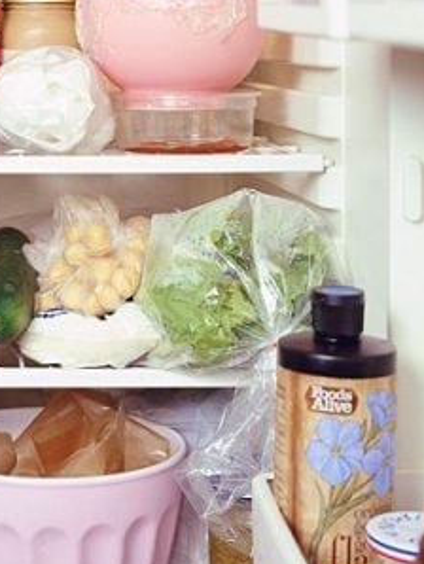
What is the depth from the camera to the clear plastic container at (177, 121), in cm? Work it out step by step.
Opposite edges: (115, 125), (255, 120)
Physical span parallel to the image plane ~ 12.8 cm
Apparent span = sqrt((255 - 115)**2 + (125 - 120)**2) = 140 px
Focal length ~ 1550 px
Distance = focal length * physical span / apparent span = 1550 * 12.8 / 140 = 141.7 cm
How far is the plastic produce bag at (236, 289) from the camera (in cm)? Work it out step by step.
Opposite edges: (142, 274), (335, 274)
Physical span parallel to the image plane ~ 16.9 cm
Apparent span = 335 - 142 = 193 px
Distance = focal length * physical span / apparent span = 1550 * 16.9 / 193 = 135.7 cm
